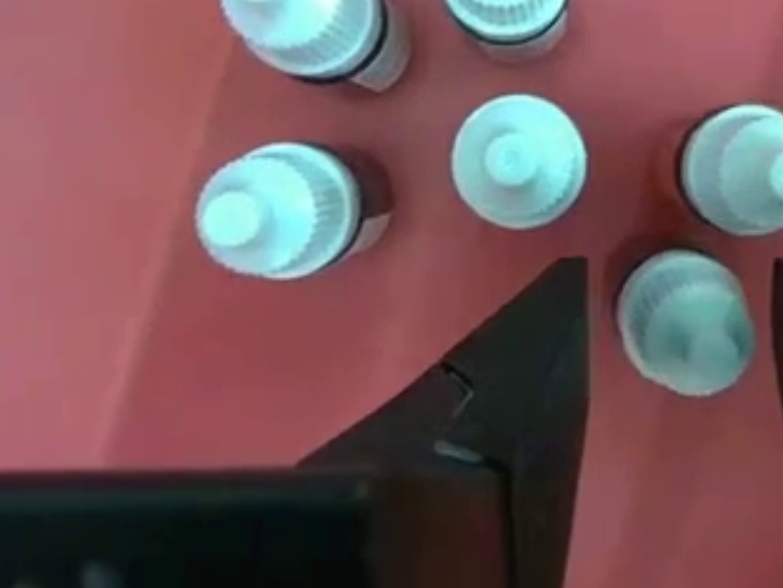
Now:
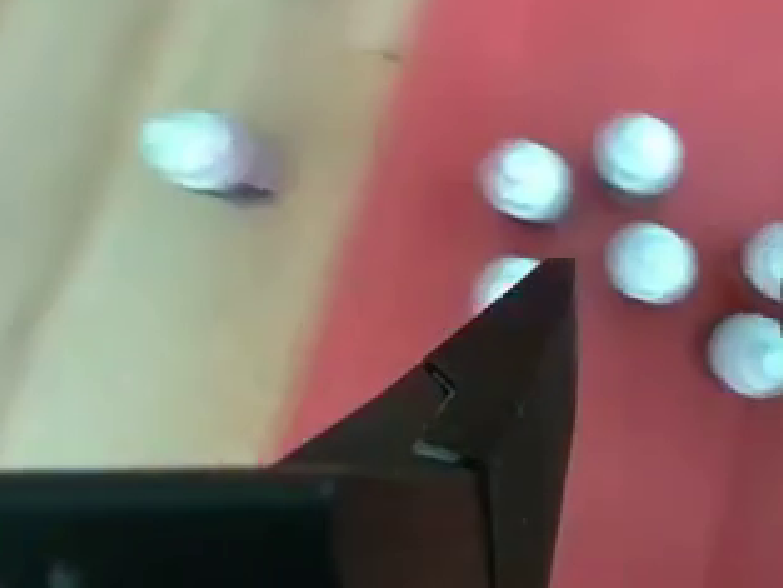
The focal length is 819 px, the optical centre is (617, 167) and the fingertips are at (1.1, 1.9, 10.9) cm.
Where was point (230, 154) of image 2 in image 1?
out of view
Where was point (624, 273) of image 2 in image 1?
[478, 175]
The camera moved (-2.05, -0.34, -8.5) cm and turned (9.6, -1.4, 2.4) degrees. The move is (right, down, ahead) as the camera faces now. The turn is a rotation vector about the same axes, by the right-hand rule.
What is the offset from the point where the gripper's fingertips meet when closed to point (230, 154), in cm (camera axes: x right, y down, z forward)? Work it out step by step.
Same point in image 1: out of view, so can't triangulate
Depth ~ 18.6 cm
Right of the camera = (x - centre x) * depth / focal length = (230 - 617) * 18.6 / 819 = -8.8 cm
Down from the camera = (y - centre y) * depth / focal length = (154 - 167) * 18.6 / 819 = -0.3 cm
Offset = (right, down, depth) - fingertips = (-8.8, -0.3, 18.6) - (1.1, 1.9, 10.9) = (-9.9, -2.2, 7.7) cm
Between the fingers? no
